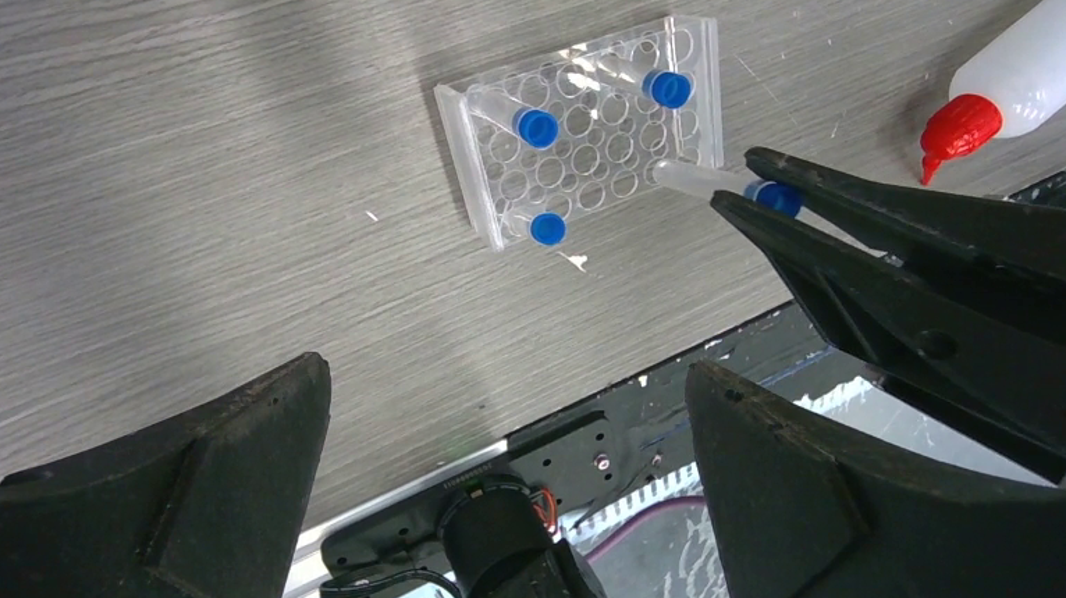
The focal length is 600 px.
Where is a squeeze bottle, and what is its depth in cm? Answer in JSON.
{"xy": [1043, 61], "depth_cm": 36.0}
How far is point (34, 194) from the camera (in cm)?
23.7
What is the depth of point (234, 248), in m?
0.275
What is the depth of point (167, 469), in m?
0.080
